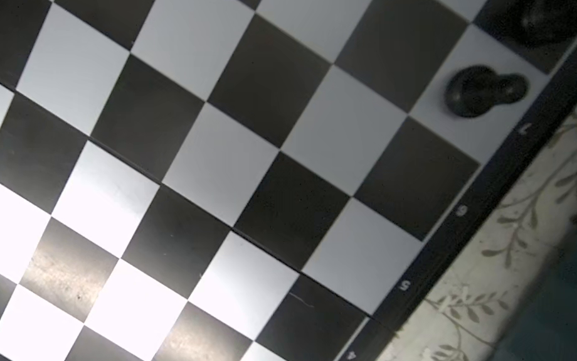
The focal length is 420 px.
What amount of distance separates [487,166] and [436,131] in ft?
0.072

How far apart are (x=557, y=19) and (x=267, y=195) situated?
4.03 inches

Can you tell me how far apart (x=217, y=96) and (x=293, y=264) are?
0.217 feet

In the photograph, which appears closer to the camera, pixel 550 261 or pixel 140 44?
pixel 140 44

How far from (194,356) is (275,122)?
0.093 m

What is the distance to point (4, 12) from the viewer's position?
13.5 cm

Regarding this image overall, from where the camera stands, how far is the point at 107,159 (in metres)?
0.149

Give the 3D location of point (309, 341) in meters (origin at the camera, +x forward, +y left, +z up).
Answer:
(0.176, -0.008, -0.061)

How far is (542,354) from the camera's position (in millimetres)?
182

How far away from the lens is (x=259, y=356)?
17.2cm

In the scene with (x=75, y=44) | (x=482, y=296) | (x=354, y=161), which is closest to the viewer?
(x=75, y=44)

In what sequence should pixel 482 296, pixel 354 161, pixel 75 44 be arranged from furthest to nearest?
1. pixel 482 296
2. pixel 354 161
3. pixel 75 44

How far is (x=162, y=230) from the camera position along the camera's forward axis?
0.157 metres

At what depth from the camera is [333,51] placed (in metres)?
0.163

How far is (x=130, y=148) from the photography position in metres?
0.151

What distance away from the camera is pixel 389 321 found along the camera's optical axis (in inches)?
7.16

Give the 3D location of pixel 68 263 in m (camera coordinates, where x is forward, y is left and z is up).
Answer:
(0.150, 0.086, -0.030)

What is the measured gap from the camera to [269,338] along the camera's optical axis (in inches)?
6.77

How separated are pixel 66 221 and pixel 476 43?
155mm

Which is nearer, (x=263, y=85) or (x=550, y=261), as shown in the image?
(x=263, y=85)

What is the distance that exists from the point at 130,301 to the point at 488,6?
156 millimetres

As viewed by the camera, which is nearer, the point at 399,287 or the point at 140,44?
the point at 140,44

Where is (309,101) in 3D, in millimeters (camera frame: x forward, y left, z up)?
(164, -5, 26)
